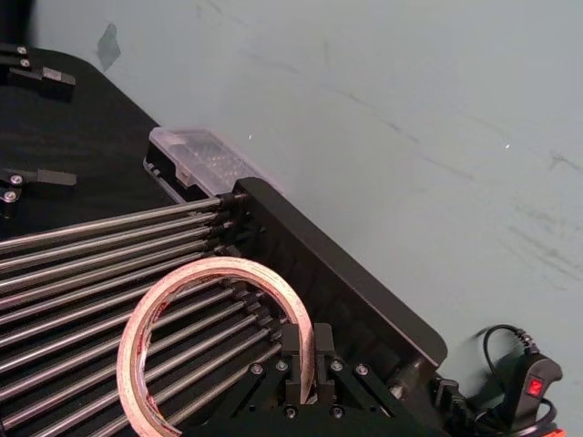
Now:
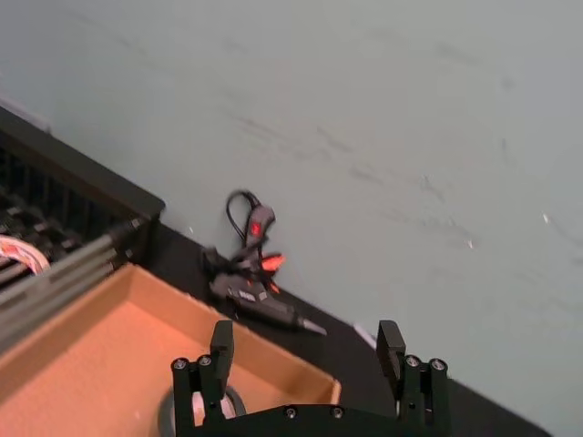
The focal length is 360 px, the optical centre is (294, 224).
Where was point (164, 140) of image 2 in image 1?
[419, 242]
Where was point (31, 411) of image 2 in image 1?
out of view
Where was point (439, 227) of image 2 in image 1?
out of view
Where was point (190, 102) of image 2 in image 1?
[471, 211]
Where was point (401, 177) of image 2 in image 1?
out of view
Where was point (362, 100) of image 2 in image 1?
out of view
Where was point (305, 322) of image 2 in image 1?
out of view
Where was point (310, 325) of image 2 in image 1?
out of view
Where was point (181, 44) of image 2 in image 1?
[481, 147]
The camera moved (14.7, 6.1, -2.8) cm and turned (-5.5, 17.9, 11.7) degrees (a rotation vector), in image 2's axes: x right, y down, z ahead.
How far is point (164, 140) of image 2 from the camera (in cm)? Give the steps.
Match in image 1: (419, 242)
Lens distortion: small
Without the rotation = (419, 242) rotated by (5.5, -17.9, -11.7) degrees = (300, 194)
Shift in x = 300 − 164 = 136 px
Pixels from centre = 300 − 294 = 6 px
Depth = (focal length × move right − pixels from centre × move ahead) ÷ shift = (360 × 14.7 − 6 × (-2.8)) ÷ 136 = (5292 − (-16.8)) ÷ 136 = 5308.8 ÷ 136 = 39.0 cm
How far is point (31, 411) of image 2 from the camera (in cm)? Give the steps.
Match in image 1: out of view, so can't triangulate
Depth by eye ≈ 22.4 cm
